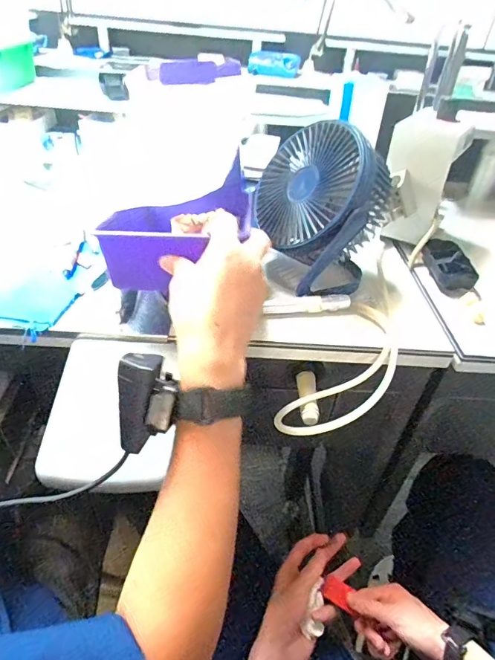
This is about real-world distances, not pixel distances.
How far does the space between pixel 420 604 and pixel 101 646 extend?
43.4 centimetres

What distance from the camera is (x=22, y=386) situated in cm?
51.0

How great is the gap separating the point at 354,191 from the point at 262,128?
0.375m

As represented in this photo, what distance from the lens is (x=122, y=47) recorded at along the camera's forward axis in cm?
190.7

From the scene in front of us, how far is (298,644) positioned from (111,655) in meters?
0.320

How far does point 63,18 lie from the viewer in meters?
1.859

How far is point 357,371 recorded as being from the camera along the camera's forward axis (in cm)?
47.6

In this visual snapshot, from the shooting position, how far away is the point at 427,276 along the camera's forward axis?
57.7cm

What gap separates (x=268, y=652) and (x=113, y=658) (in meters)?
0.291

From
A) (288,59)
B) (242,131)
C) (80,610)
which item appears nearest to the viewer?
(80,610)

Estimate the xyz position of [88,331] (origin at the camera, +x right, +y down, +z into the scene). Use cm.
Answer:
(-17.2, 0.1, 45.1)

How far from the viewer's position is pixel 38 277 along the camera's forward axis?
0.509 metres

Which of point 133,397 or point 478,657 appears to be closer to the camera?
point 133,397

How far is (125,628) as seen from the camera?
275 millimetres

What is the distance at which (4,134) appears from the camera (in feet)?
2.468

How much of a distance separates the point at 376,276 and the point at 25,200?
1.721ft

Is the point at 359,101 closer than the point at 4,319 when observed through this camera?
No

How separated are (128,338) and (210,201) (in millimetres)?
205

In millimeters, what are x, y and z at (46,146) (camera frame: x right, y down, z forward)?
(-364, -331, 757)

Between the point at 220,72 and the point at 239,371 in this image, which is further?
the point at 220,72

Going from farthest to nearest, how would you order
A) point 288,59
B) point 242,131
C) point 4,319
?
1. point 288,59
2. point 242,131
3. point 4,319

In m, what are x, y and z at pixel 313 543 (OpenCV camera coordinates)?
(0.091, 0.296, 0.580)

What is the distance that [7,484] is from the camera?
0.487m
